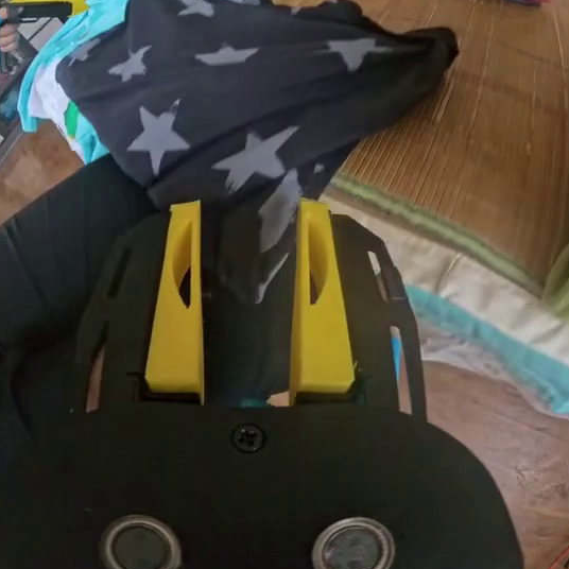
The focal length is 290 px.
Depth of pixel (464, 288) from the viewer, in millimetres?

206

I want to know how far pixel (71, 132) is from the camera. I need it in millimetres.

369

Pixel (134, 302) closer than pixel (120, 205)? (yes/no)

yes

Need depth of pixel (39, 218) from the camera. I need it in millimetres.

291

Calculate the distance from pixel (71, 132) to pixel (134, 302). I need it in millimetres.

500

Find the distance between pixel (454, 200) and the camera. I need it in millimetres.

217

